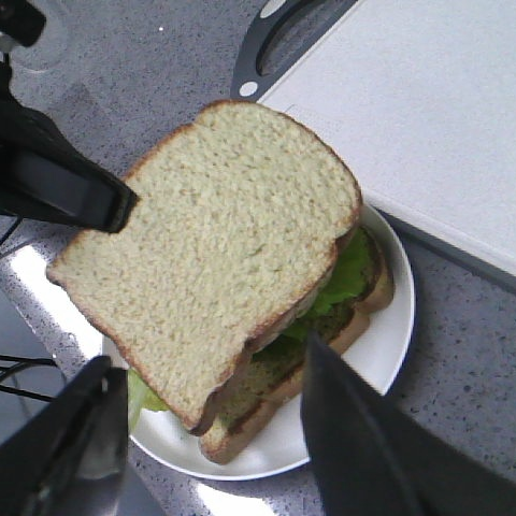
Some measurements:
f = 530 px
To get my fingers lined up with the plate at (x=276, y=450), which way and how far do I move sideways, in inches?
From here, 1.3 in to the right.

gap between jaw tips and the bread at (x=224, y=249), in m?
approx 0.135 m

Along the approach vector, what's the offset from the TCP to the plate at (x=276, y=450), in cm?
Estimated 10.6 cm.

